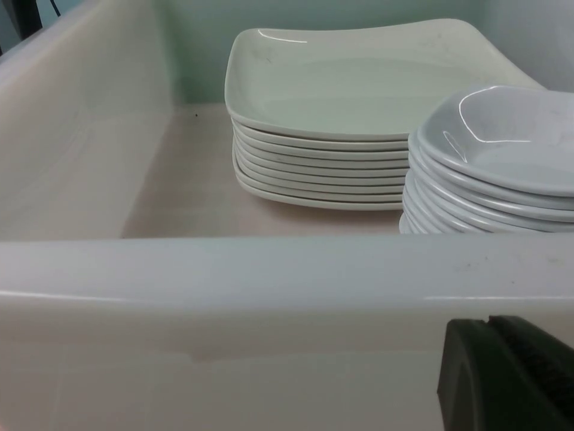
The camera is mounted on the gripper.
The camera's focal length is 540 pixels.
Need to know if the spot at <532, 246> is further from the camera than the spot at <33, 190>.
Answer: no
Need to know if the spot at <87, 211> is further from the camera than the spot at <158, 148>.
Answer: no
Need to know if the spot at <0, 81> is further from the camera than the spot at <210, 296>.
Answer: yes
Give me the range from the camera to the spot at <363, 68>.
Answer: I'd say 53.2 centimeters.
